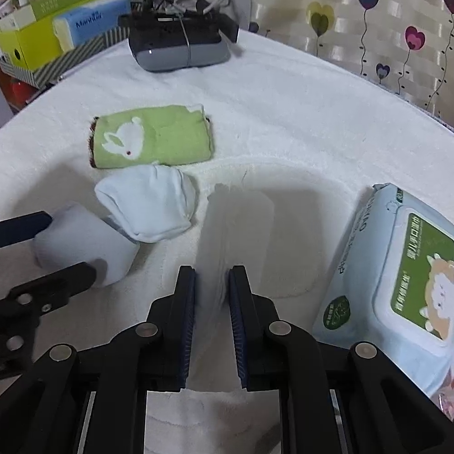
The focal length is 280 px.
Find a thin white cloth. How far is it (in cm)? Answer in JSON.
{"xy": [150, 200], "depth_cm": 18.4}
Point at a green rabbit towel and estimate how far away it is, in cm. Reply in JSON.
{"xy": [173, 134], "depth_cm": 24.0}
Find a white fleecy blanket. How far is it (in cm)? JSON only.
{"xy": [302, 130], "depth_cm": 28.4}
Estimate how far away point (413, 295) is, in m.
0.116
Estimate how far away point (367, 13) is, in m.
0.373
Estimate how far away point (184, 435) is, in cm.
13.3
